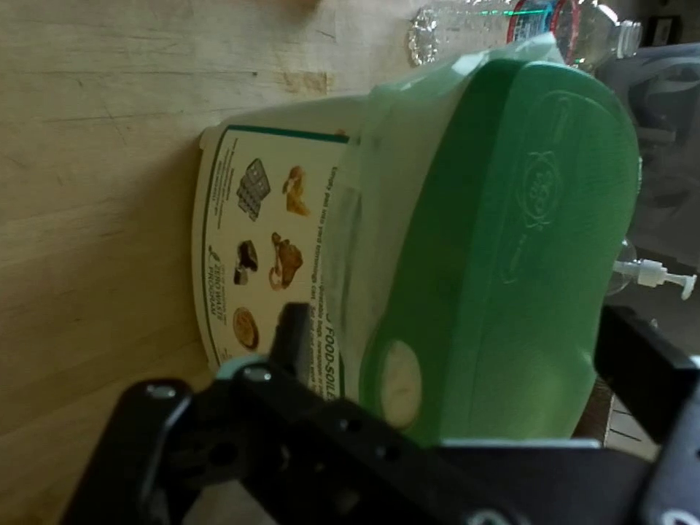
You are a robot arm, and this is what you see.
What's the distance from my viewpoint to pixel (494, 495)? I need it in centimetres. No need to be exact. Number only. 7
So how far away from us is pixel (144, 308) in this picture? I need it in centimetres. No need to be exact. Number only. 34
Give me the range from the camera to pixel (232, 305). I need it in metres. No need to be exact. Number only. 0.33
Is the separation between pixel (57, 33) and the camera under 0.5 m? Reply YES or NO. YES
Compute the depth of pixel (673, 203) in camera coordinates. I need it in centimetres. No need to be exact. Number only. 101
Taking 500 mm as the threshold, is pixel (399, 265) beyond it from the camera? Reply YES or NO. NO
